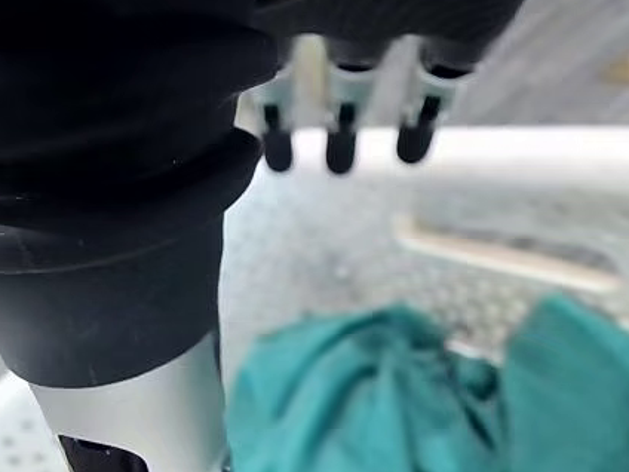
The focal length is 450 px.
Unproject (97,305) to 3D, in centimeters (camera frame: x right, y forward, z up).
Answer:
(-2.7, 5.9, -0.9)

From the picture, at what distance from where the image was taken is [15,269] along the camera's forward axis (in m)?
0.054

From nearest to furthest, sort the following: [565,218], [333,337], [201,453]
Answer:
[201,453], [565,218], [333,337]

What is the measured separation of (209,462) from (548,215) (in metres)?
0.151

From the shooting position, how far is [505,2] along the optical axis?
87mm

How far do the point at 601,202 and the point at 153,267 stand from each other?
15.9cm

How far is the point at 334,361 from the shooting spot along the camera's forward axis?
209mm

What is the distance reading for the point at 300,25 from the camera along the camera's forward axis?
86 mm

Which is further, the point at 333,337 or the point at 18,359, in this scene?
the point at 333,337

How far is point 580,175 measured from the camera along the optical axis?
15.2 cm

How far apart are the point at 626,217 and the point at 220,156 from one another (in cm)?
15.8

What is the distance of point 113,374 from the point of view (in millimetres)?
64

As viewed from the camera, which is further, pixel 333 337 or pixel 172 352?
pixel 333 337

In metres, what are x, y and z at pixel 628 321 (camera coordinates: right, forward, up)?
(0.129, 0.172, -0.035)

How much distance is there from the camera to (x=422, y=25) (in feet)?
0.299

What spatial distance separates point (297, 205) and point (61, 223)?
0.203m

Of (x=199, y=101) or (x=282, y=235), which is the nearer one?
(x=199, y=101)

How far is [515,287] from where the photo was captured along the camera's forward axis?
195 mm

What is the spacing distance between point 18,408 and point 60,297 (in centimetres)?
21.6

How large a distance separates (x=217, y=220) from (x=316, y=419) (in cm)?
14.9

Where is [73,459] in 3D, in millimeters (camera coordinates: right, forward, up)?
(-37, 73, -34)

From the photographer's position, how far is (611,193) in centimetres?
15.0

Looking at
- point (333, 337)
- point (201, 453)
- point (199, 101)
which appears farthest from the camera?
point (333, 337)
